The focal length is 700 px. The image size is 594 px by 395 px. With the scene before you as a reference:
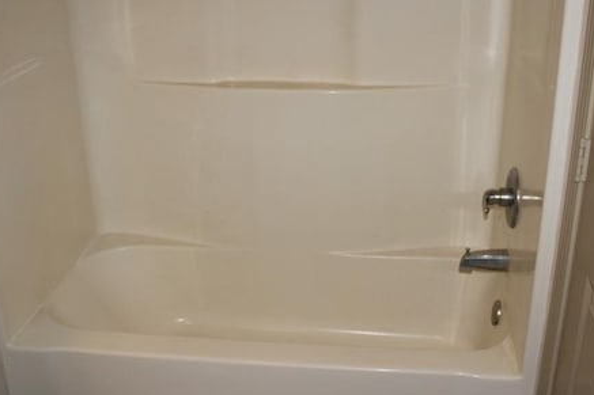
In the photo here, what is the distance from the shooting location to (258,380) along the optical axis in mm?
1754

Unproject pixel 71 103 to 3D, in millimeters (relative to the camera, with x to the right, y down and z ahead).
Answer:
(-712, -296, 2215)

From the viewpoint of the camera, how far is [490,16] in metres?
2.08

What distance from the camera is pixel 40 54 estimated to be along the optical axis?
1.98 meters

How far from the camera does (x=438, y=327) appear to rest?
230cm

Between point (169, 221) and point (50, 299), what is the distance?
1.76 ft

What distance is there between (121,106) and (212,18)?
0.42 meters

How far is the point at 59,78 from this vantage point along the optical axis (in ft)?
6.94

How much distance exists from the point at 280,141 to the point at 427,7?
61 centimetres

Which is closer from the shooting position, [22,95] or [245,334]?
[22,95]

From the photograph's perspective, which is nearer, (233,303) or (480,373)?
(480,373)

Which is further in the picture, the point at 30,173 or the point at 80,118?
the point at 80,118

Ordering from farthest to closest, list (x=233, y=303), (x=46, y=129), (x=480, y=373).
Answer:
(x=233, y=303)
(x=46, y=129)
(x=480, y=373)

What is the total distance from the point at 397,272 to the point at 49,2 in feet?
4.43

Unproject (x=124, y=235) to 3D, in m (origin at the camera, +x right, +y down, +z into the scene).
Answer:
(-0.60, 0.13, 2.43)

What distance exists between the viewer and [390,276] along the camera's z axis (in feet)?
7.55

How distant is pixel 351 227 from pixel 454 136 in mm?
452

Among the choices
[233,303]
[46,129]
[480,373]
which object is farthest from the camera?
[233,303]

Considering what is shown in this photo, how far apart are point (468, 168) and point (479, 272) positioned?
33 cm

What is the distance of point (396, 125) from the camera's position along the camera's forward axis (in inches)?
86.7

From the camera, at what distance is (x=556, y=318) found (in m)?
1.52

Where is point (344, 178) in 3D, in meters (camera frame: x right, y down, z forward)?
(0.16, -0.06, 2.28)

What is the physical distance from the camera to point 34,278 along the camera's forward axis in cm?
195
